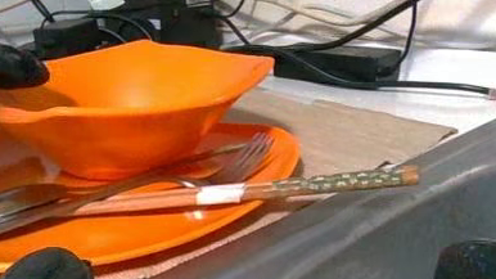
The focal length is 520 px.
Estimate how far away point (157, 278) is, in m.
0.219
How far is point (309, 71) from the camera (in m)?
0.558
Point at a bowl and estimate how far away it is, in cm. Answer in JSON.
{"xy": [118, 111], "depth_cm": 25.2}
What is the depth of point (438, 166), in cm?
33.0
